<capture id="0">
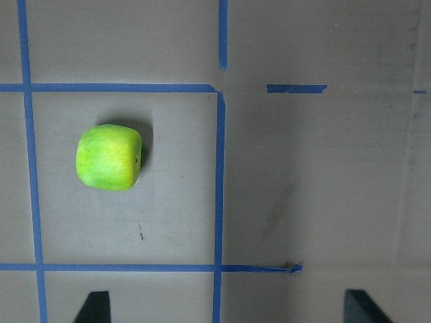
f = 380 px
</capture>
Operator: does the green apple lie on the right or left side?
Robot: left
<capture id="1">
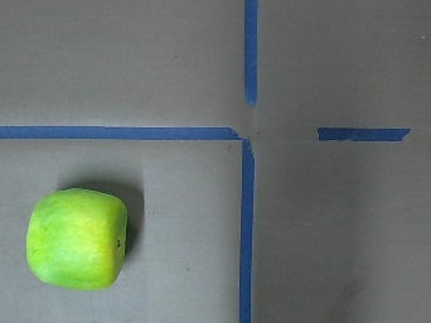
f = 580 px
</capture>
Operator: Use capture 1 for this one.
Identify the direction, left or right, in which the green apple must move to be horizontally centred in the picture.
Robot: right
